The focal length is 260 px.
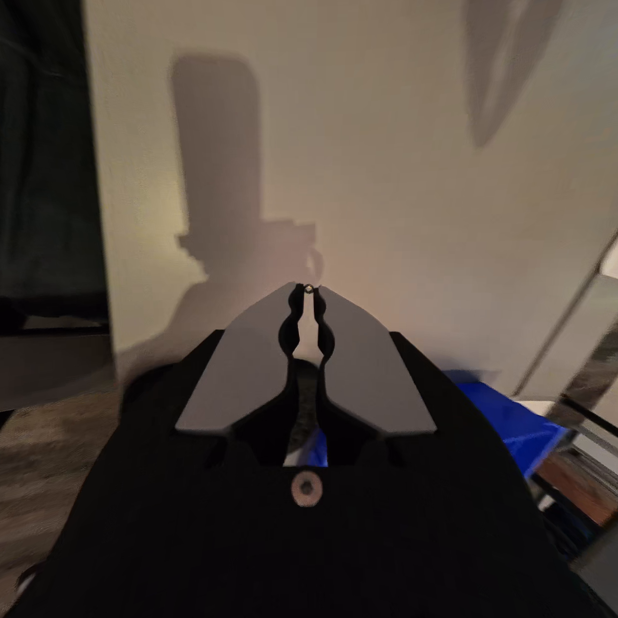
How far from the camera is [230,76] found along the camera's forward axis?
0.151 m

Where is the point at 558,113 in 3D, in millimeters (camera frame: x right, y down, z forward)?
(229, -179, 237)

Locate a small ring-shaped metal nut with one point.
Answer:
(308,287)

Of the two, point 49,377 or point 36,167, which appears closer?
point 36,167

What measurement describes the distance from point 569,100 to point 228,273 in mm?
341

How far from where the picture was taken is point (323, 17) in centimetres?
15.3

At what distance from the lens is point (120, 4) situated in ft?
0.413

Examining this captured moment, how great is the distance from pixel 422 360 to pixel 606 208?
0.433 meters

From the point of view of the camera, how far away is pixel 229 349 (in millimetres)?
85

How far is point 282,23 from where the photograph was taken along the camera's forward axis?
149mm

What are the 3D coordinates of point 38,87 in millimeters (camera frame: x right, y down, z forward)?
(-213, -175, 205)

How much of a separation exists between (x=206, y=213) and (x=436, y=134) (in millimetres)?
190

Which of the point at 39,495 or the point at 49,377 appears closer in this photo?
the point at 49,377

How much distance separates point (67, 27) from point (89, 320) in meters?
0.282

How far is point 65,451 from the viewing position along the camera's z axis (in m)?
0.972

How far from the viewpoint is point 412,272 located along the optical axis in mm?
262

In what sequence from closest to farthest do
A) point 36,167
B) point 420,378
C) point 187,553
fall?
point 187,553 < point 420,378 < point 36,167

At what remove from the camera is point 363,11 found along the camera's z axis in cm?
15.9

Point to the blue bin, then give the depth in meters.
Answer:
(501, 421), 0.303 meters
